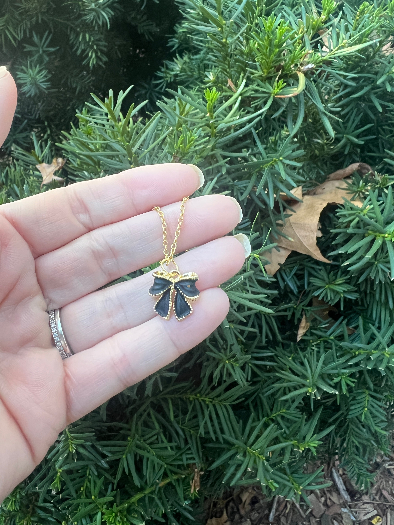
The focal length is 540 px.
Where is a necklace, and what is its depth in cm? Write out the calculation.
Pixel: (173, 279)
Endpoints: (177, 319), (184, 197)
Size in the image = √((184 − 177)² + (319 − 197)²) = 122 px
Physical size ≈ 4.3 cm
Depth = focal length × physical size / size in the image = 540 × 4.3 / 122 = 19.0 cm
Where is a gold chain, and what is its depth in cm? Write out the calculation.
Pixel: (177, 232)
Endpoints: (166, 263), (184, 197)
Size in the image = √((184 − 166)² + (263 − 197)²) = 68 px
Physical size ≈ 2.5 cm
Depth = focal length × physical size / size in the image = 540 × 2.5 / 68 = 19.9 cm
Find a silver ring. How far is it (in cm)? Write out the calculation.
Pixel: (59, 334)
Endpoints: (51, 309), (66, 358)
Size in the image = √((66 − 51)² + (358 − 309)²) = 51 px
Physical size ≈ 1.8 cm
Depth = focal length × physical size / size in the image = 540 × 1.8 / 51 = 19.1 cm
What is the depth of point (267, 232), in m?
0.193
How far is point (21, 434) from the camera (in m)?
0.164
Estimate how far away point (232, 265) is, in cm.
17.8
